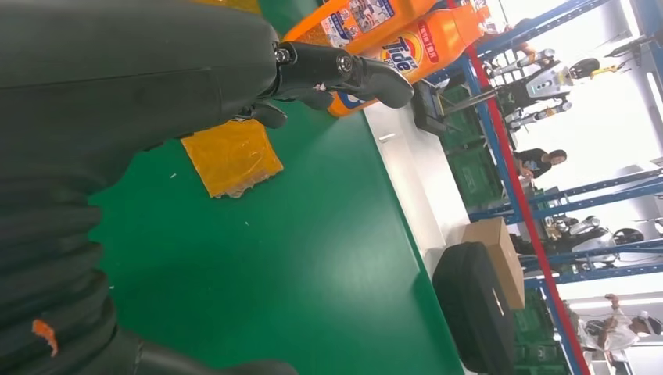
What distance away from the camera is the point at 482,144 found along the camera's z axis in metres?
2.126

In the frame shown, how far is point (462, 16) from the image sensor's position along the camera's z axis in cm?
46.5

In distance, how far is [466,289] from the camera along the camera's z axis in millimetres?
733

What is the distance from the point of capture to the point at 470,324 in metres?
0.733
